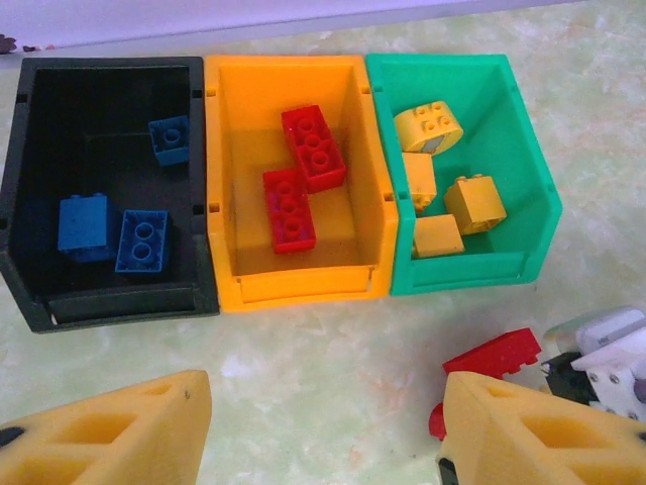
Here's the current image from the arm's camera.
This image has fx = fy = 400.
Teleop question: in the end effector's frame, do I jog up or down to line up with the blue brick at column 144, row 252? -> Move down.
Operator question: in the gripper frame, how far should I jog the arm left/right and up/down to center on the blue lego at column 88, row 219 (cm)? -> The gripper should go 17 centimetres to the left and 5 centimetres down.
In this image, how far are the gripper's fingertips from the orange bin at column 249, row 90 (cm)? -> Around 27 centimetres to the orange bin at column 249, row 90.
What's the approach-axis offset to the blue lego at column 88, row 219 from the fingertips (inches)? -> About 7 inches along the axis.
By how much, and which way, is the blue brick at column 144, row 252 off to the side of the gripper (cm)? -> 14 centimetres to the left or so.
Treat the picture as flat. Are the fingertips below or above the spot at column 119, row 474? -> In the picture, the fingertips are above the spot at column 119, row 474.
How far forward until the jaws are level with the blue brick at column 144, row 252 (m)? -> 0.18 metres from the fingertips.
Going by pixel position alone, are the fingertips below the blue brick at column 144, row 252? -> Yes.
